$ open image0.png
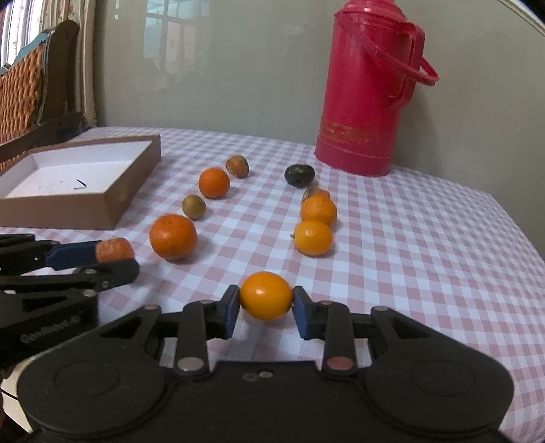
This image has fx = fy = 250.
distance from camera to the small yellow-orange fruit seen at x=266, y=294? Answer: 12.9 centimeters.
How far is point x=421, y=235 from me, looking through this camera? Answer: 28.0 centimeters.
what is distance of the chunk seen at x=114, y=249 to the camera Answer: 15.7 centimeters.
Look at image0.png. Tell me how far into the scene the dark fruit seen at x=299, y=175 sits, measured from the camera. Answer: 33.3 centimeters.
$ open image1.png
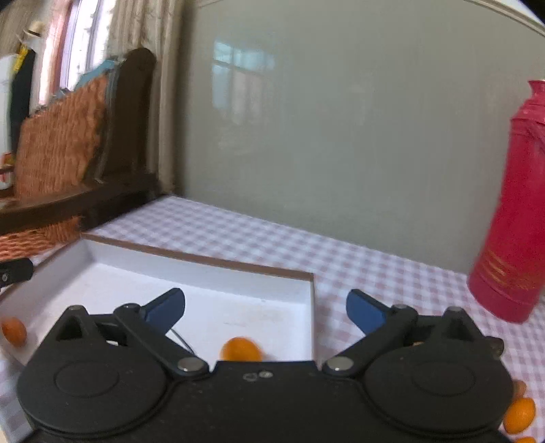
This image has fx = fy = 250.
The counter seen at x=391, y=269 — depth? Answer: 36.8 centimeters.
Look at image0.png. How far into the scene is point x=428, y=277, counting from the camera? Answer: 21.8 centimeters.
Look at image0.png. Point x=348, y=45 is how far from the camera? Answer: 31.0 centimeters.
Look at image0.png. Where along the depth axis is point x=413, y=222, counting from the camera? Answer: 30.2 centimeters.
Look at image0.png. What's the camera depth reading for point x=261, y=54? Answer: 46.3 centimeters.
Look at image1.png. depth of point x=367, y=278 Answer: 34.4 centimeters.
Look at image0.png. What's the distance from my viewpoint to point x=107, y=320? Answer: 15.3 centimeters.
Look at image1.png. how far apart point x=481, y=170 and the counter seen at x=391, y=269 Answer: 24.7 centimeters.
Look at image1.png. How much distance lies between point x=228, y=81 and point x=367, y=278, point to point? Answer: 48.6 centimeters.
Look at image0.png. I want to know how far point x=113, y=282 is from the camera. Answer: 13.2 centimeters.
